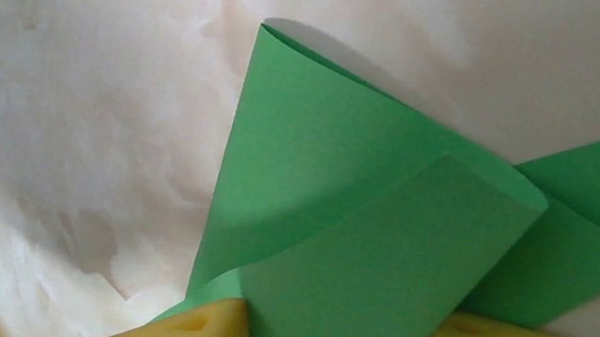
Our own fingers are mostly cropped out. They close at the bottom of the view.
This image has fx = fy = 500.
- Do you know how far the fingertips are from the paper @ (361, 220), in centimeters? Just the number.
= 2.6
